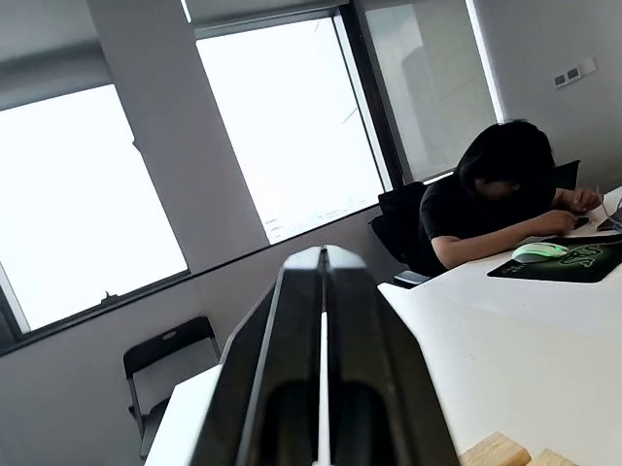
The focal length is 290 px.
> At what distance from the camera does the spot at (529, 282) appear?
Approximately 0.59 m.
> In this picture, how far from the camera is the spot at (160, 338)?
Approximately 1.43 m.
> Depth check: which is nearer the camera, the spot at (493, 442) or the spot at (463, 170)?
The spot at (493, 442).
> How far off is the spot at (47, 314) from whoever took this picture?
Approximately 1.47 m.
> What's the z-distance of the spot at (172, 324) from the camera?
Approximately 1.47 m.
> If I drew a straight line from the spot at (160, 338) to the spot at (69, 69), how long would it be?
Approximately 1.52 m.
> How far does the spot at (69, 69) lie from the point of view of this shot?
Approximately 1.57 m.
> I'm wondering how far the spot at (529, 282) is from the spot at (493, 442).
Approximately 0.42 m.
